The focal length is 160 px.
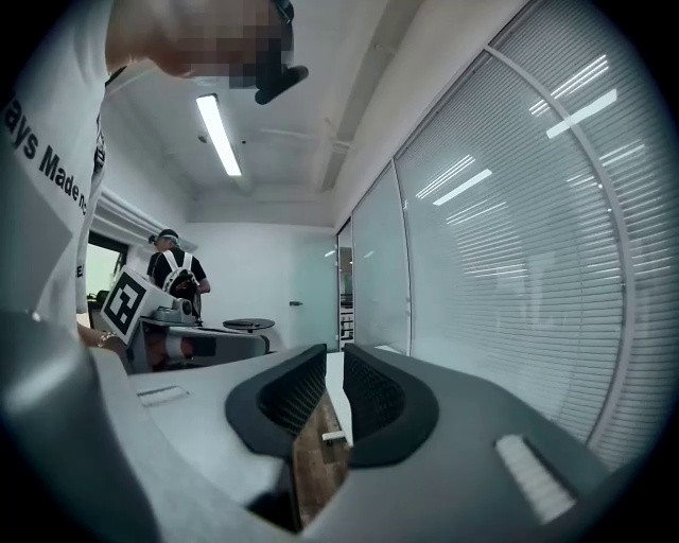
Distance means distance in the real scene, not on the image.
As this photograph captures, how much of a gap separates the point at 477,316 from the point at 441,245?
0.53 meters

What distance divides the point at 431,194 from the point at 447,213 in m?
0.23

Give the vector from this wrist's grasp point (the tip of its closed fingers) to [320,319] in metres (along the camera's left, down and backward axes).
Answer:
(0.432, 1.100, -3.413)

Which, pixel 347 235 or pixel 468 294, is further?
pixel 347 235

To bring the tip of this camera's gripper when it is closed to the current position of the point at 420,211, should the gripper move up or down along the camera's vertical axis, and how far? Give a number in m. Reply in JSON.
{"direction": "up", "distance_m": 0.534}

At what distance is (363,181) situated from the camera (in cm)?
227.8

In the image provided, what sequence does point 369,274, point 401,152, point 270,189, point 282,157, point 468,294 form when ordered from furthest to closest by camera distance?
point 270,189 → point 282,157 → point 369,274 → point 401,152 → point 468,294

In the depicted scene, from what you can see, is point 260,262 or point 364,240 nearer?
point 364,240

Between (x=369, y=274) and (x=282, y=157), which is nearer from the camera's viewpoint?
(x=369, y=274)

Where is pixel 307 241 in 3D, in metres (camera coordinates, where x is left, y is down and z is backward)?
(0.792, -0.661, -3.746)

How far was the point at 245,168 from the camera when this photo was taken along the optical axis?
2969mm

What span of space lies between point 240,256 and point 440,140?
154.22 inches

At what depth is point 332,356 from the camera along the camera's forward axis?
1206mm

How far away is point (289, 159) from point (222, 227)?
7.257 feet

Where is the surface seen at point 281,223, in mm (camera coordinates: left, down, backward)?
(1417, -1106, -3669)

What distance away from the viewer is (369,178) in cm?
206.7

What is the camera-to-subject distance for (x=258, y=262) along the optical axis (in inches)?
132.94

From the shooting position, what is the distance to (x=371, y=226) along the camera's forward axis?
2054 mm

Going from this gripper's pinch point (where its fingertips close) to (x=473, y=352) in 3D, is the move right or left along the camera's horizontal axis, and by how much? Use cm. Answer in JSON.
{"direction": "right", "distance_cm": 81.5}

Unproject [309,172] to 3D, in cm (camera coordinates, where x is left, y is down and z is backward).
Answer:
(75.1, -233.9, -350.0)

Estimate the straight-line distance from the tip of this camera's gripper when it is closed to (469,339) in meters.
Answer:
1.12

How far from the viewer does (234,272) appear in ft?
10.51

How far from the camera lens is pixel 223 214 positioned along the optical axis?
3.30 m

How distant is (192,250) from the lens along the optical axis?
299.0 centimetres

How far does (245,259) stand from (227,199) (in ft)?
5.54

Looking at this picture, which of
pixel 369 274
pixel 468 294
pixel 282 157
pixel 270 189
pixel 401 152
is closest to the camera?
pixel 468 294

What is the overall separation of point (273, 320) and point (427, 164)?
3671mm
